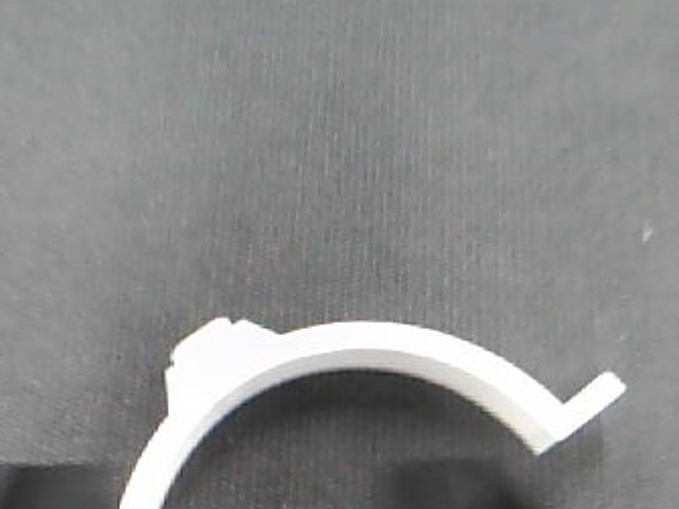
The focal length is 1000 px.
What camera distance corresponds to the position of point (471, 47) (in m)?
0.300

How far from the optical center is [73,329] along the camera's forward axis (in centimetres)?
26.5

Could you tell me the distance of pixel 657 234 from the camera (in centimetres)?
28.1

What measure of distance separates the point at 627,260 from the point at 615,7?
0.264ft

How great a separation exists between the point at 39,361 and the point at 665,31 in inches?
7.98

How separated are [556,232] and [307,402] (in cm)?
8.3

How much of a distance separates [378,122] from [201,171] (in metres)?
0.052

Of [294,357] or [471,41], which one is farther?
[471,41]

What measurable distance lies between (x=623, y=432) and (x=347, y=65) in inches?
4.98

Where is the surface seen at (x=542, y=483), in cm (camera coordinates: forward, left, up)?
(25.6, -5.0, -5.7)

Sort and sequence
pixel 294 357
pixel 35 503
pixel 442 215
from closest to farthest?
pixel 35 503 → pixel 294 357 → pixel 442 215

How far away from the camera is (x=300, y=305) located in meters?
0.269

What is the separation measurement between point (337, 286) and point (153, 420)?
0.199 feet

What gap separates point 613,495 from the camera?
255mm

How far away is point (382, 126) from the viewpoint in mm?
289

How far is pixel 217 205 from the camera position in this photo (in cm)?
27.9

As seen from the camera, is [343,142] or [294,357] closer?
[294,357]

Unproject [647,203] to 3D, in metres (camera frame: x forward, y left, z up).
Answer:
(0.284, -0.083, 0.014)

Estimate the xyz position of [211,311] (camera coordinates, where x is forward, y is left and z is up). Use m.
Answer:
(0.268, 0.034, -0.015)

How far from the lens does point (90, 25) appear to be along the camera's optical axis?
0.298 metres

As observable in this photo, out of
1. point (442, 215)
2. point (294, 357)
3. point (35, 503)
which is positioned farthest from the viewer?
point (442, 215)

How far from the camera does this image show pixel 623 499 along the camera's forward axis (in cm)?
25.5

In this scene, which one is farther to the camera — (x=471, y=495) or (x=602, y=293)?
(x=602, y=293)
